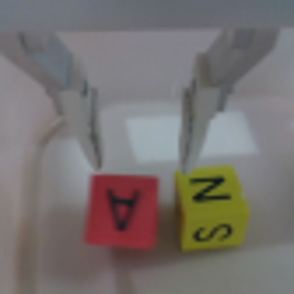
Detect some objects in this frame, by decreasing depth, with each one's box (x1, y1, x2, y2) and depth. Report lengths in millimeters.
yellow letter block: [175, 164, 248, 252], 193 mm
red letter block: [88, 175, 158, 248], 183 mm

